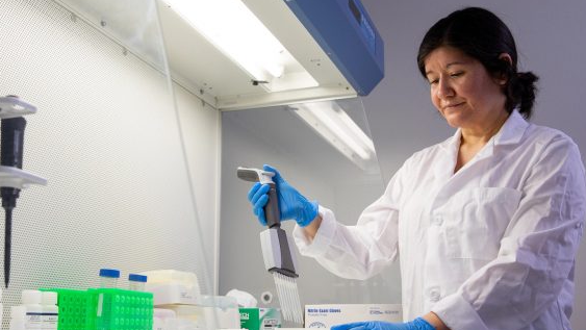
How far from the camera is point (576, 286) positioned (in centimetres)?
238

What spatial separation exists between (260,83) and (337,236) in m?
0.52

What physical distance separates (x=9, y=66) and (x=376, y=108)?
1.93 meters

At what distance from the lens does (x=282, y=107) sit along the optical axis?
76.9 inches

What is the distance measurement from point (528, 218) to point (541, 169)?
14cm

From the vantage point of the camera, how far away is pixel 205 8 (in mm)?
1361

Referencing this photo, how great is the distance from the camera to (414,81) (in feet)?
9.05

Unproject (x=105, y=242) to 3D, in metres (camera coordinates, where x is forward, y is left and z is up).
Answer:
(1.17, 0.36, -0.15)

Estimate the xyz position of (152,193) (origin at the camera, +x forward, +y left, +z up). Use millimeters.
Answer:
(1101, 255, -51)

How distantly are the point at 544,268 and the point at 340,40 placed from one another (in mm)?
703

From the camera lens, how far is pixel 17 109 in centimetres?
82

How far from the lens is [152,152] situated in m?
1.01

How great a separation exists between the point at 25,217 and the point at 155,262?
0.24 meters

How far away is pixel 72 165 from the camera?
42.4 inches

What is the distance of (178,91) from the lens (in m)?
1.66

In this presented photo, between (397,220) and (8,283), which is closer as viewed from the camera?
(8,283)

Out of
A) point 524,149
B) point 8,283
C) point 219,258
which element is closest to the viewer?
point 8,283

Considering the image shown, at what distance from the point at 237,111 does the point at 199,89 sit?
203mm

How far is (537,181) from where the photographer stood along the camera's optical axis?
145cm

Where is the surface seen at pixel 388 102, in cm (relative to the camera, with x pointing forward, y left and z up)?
(276, -42, 28)

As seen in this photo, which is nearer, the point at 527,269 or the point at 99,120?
the point at 99,120

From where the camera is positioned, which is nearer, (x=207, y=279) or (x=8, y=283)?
(x=207, y=279)

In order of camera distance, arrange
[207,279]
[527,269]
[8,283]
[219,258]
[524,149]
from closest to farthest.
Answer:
1. [207,279]
2. [8,283]
3. [527,269]
4. [524,149]
5. [219,258]
